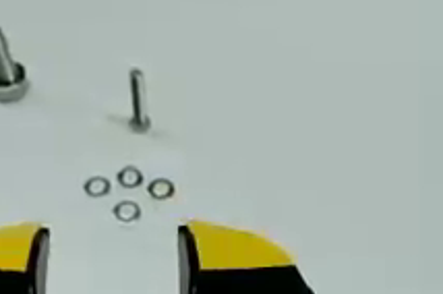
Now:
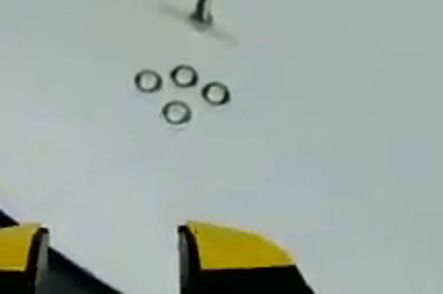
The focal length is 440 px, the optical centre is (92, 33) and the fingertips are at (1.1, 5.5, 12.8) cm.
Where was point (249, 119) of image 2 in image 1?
[195, 206]
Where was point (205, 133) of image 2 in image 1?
[156, 226]
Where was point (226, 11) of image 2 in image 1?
[160, 114]
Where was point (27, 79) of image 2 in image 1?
out of view
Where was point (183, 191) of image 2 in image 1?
[141, 280]
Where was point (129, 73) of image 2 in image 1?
[78, 181]
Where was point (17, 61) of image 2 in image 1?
out of view
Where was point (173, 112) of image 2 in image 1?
[124, 211]
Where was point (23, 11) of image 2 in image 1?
out of view
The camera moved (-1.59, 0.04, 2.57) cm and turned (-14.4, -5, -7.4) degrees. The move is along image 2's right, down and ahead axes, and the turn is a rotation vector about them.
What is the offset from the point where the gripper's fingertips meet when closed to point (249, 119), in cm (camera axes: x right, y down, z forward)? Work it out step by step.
Match in image 1: (195, 206)
Lens distortion: too large to triangulate
Estimated depth ≈ 26.9 cm
Right of the camera ≈ 10.2 cm
Down from the camera ≈ 5.5 cm
From the fingertips = (right, down, depth) - fingertips = (10.2, 5.5, 26.9) - (1.1, 5.5, 12.8) = (9.1, 0.0, 14.1) cm
Between the fingers? no
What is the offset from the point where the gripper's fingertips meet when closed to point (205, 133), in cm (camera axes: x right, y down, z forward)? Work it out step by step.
Match in image 1: (156, 226)
Lens distortion: large, but it has little effect on this depth
Without the rotation = (156, 226) rotated by (14.4, 5, 7.4) degrees = (172, 115)
Parallax in x = 172 - 205 = -33 px
Pixels from centre = 172 - 92 = 80 px
Depth = (focal length · move right - pixels from centre · move ahead) / parallax = (440 · (-1.59) - 80 · 2.57) / (-33) = (-699.6 - 205.6) / (-33) = -905.2 / (-33) = 27.4 cm
Right of the camera ≈ 7.4 cm
Down from the camera ≈ 6.5 cm
From the fingertips = (right, down, depth) - fingertips = (7.4, 6.5, 27.4) - (1.1, 5.5, 12.8) = (6.3, 1.0, 14.6) cm
Between the fingers? no
